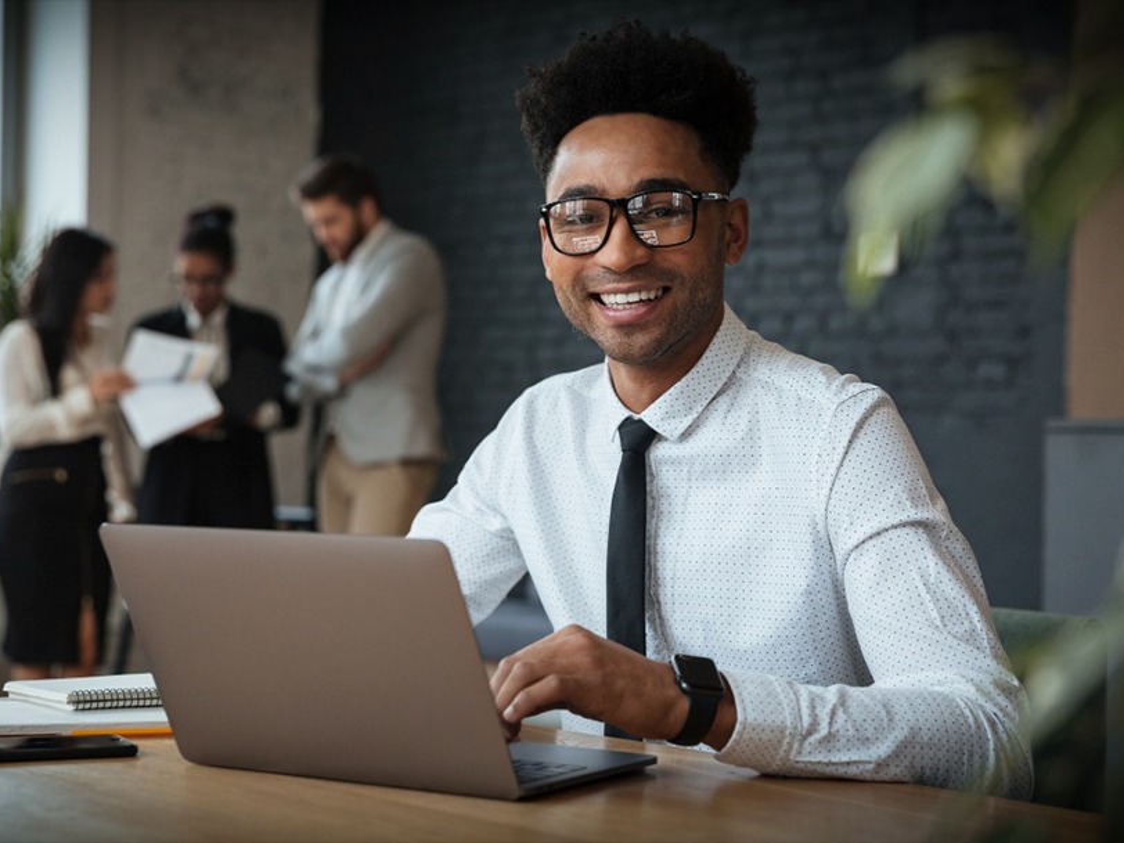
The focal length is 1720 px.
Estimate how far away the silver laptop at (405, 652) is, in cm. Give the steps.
Opposite edges: (168, 725), (654, 756)
Real size ≈ 33.0 cm
Apparent size = √((654 - 168)² + (756 - 725)²) = 487 px
Depth = focal length × real size / apparent size = 1720 × 33.0 / 487 = 116.6 cm
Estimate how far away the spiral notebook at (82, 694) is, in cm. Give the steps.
Opposite edges: (8, 697), (159, 687)
Real size ≈ 13.0 cm
Apparent size = √((159 - 8)² + (697 - 687)²) = 151 px
Depth = focal length × real size / apparent size = 1720 × 13.0 / 151 = 148.1 cm
